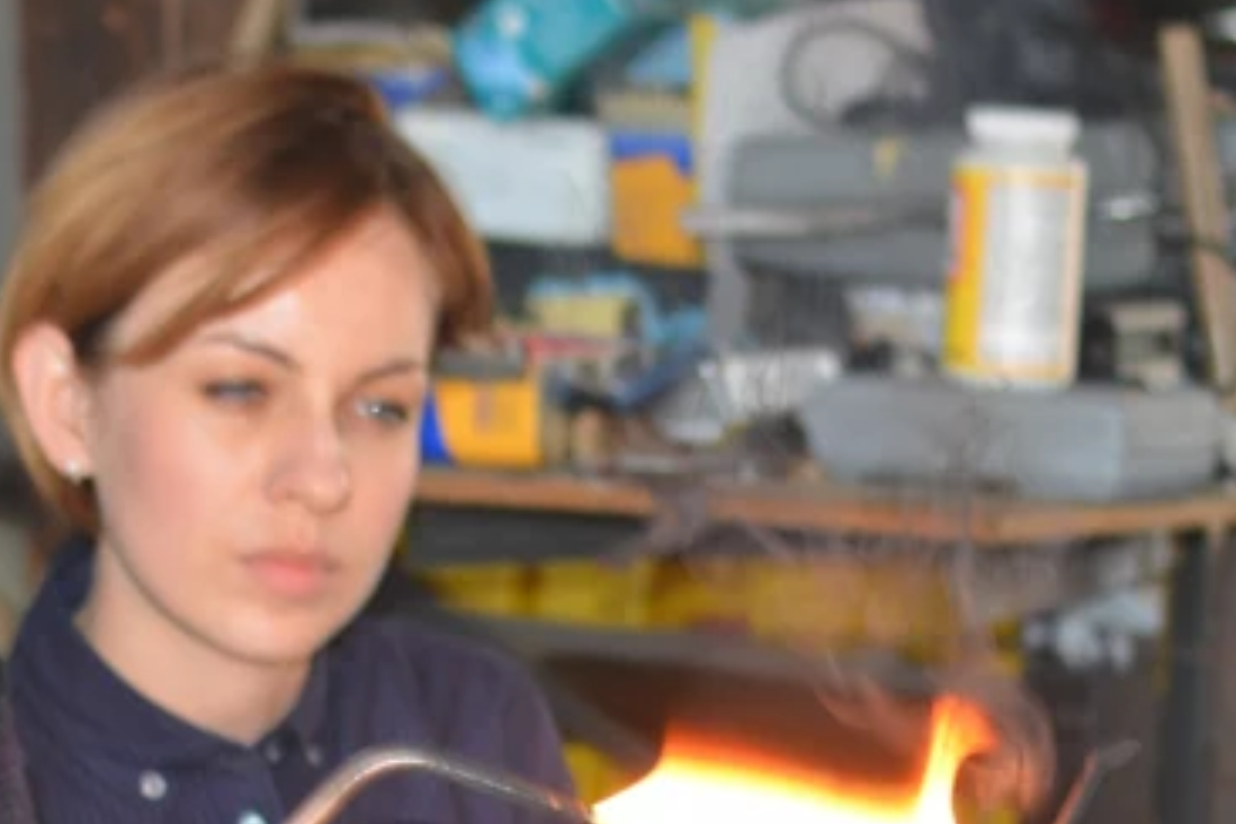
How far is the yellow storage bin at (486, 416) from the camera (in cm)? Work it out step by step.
Edge pixels: (428, 419), (546, 419)
Physical span ≈ 12.5 cm
Apparent span = 546 − 428 = 118 px
Focal length ≈ 3640 px
Depth = focal length × physical span ÷ apparent span = 3640 × 12.5 ÷ 118 = 385.6 cm
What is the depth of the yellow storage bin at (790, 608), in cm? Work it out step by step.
Edge pixels: (657, 586), (960, 614)
Physical span ≈ 31.1 cm
Apparent span = √((960 − 657)² + (614 − 586)²) = 304 px
Depth = focal length × physical span ÷ apparent span = 3640 × 31.1 ÷ 304 = 372.4 cm
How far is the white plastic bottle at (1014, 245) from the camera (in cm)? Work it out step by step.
Edge pixels: (1025, 106), (1009, 386)
Physical span ≈ 27.1 cm
Apparent span = √((1025 − 1009)² + (386 − 106)²) = 280 px
Depth = focal length × physical span ÷ apparent span = 3640 × 27.1 ÷ 280 = 352.3 cm
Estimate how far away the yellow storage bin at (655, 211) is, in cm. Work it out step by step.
Edge pixels: (657, 134), (657, 270)
Physical span ≈ 15.0 cm
Apparent span = 270 − 134 = 136 px
Depth = focal length × physical span ÷ apparent span = 3640 × 15.0 ÷ 136 = 401.5 cm
